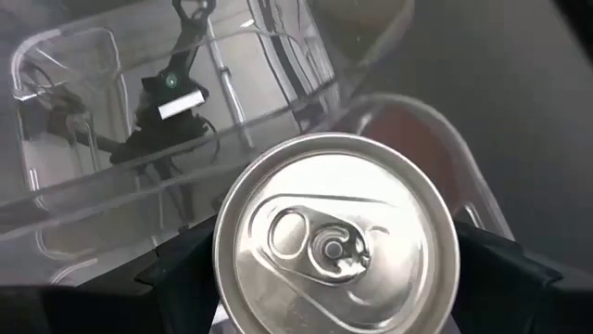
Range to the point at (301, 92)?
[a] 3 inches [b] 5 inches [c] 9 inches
c

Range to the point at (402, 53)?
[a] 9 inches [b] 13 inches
a

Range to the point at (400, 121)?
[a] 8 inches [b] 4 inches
a

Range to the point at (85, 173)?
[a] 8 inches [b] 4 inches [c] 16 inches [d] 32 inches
a

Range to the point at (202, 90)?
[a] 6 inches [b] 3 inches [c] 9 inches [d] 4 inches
c

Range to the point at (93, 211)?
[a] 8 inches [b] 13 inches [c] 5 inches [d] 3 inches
a

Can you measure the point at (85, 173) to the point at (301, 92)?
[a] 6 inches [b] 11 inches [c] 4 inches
a

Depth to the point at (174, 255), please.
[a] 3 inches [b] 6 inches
a

